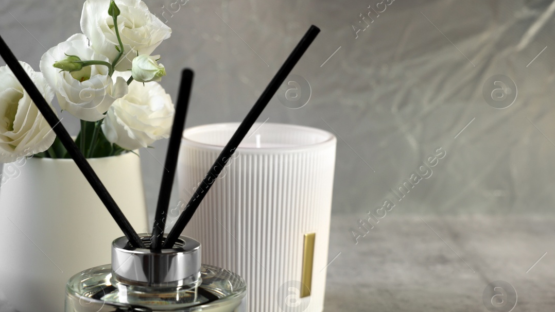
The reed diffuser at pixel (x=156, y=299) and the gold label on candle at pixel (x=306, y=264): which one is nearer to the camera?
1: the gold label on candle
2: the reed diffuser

2: the reed diffuser

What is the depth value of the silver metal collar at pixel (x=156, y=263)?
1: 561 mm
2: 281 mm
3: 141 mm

1: 561 mm

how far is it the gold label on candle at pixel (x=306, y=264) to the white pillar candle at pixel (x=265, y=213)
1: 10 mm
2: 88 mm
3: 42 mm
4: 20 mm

3: 42 mm

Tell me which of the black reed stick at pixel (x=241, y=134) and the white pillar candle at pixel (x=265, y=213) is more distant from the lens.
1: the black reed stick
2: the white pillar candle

2: the white pillar candle

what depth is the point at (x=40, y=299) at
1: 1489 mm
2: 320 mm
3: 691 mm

3: 691 mm

